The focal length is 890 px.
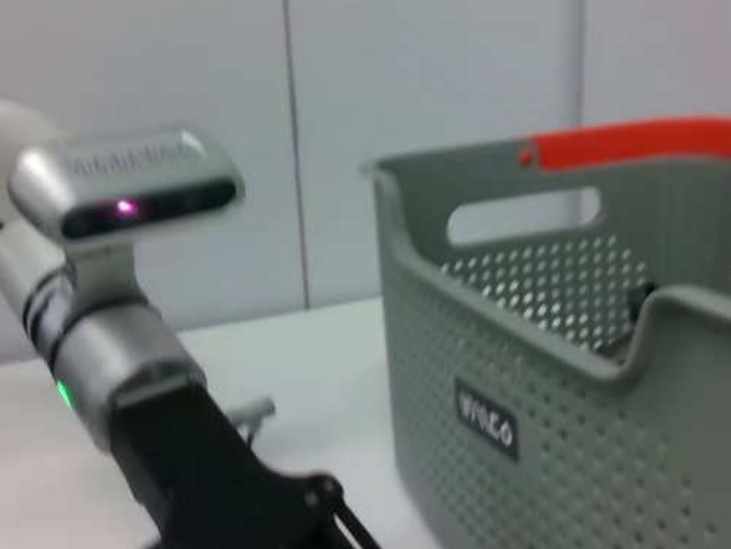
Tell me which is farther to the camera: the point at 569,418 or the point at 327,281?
the point at 327,281

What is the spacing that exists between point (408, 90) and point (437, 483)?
1.653 feet

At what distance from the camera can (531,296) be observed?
602 mm

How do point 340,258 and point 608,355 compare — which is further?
point 340,258

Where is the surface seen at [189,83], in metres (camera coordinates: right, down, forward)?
(-0.162, -0.176, 0.811)

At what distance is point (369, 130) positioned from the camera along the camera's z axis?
882mm

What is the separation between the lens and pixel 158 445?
0.43m

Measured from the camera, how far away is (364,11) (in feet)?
2.78

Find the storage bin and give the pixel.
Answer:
(592, 348)

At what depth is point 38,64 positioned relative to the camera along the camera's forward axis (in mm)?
764

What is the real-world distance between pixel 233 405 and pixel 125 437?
9.76 inches

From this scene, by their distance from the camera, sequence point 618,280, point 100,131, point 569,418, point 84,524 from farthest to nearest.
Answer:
point 100,131, point 618,280, point 84,524, point 569,418

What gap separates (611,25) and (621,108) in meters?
0.08

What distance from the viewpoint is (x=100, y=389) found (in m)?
0.46

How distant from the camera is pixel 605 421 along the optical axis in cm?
32.0

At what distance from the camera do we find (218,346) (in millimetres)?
812

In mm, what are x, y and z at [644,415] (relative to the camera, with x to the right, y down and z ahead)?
(91, 46, 299)

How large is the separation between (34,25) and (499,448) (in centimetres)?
57.5
